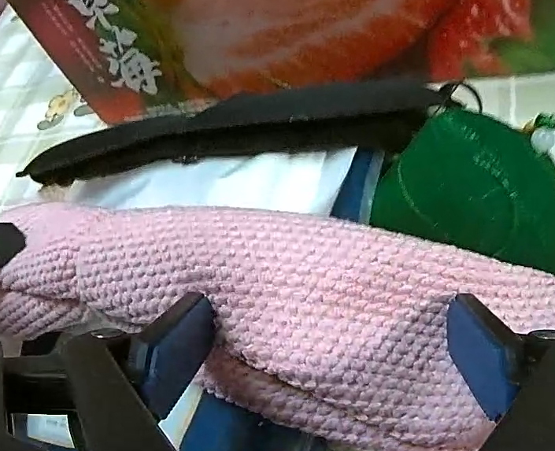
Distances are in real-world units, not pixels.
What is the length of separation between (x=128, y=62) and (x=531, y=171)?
0.235 meters

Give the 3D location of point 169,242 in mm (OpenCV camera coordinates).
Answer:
(-30, 5, 160)

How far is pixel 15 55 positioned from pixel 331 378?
1.728 ft

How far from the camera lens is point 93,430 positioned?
6.9cm

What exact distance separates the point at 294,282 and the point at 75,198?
173mm

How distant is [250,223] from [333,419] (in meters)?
0.054

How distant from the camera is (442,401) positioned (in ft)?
0.431

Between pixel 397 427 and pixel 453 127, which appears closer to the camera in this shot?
pixel 397 427

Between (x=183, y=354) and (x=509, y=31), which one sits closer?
(x=183, y=354)

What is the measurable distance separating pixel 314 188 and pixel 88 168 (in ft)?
0.393

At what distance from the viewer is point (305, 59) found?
0.922 feet

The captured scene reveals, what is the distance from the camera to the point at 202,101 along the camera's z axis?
33.1cm

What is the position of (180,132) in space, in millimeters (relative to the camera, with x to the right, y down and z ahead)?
(-41, -38, 242)

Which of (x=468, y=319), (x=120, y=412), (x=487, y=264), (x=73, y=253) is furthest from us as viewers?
(x=73, y=253)

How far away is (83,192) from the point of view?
275 mm

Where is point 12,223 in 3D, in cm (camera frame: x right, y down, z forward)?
(-11.4, 0.1, 23.6)

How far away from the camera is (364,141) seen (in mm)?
215

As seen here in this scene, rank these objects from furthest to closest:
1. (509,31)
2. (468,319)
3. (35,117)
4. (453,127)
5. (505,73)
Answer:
(35,117), (505,73), (509,31), (453,127), (468,319)

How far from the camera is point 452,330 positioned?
0.119 meters

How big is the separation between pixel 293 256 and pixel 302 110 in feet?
0.311

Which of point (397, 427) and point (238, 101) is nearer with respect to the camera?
point (397, 427)

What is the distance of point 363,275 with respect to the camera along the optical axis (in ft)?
0.444

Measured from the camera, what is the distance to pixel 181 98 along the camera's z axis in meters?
0.332
